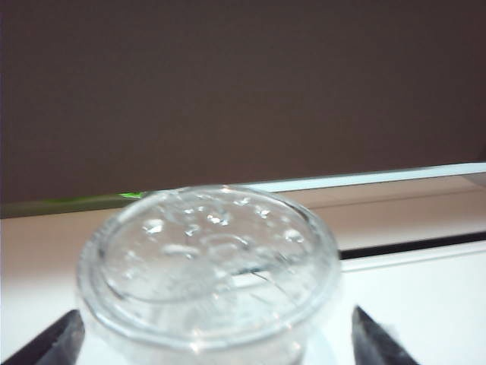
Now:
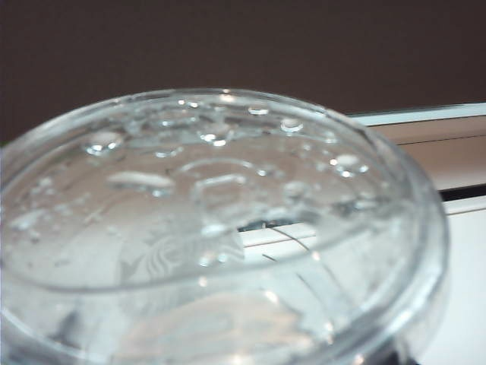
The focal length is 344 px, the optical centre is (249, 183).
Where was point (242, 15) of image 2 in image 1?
[245, 104]
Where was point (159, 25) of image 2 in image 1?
[180, 113]
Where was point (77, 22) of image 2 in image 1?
[118, 113]
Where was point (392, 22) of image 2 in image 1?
[366, 105]
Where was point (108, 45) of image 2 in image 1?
[140, 128]
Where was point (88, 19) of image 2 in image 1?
[126, 110]
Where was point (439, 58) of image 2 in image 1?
[410, 132]
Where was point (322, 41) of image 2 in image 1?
[309, 121]
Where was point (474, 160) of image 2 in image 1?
[444, 217]
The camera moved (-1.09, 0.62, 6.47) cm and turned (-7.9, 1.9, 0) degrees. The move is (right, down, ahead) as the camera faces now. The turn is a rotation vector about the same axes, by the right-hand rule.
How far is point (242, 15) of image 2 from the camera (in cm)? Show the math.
In image 1: (245, 104)
Lens distortion: small
Without the rotation = (245, 104) rotated by (7.9, -1.9, 0) degrees = (233, 52)
Disparity in y = 52 - 15 = 37 px
Pixels from centre = 52 - 183 = -131 px
Depth = (focal length · move down - pixels from centre · move ahead) / disparity = (344 · 0.62 - (-131) · 6.47) / 37 = (213.28 - (-847.57)) / 37 = 1060.85 / 37 = 28.7 cm
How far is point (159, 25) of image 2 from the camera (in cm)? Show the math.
In image 1: (180, 113)
Lens distortion: small
Without the rotation = (180, 113) rotated by (7.9, -1.9, 0) degrees = (165, 61)
Disparity in y = 61 - 25 = 36 px
Pixels from centre = 61 - 183 = -122 px
Depth = (focal length · move down - pixels from centre · move ahead) / disparity = (344 · 0.62 - (-122) · 6.47) / 36 = (213.28 - (-789.34)) / 36 = 1002.62 / 36 = 27.9 cm
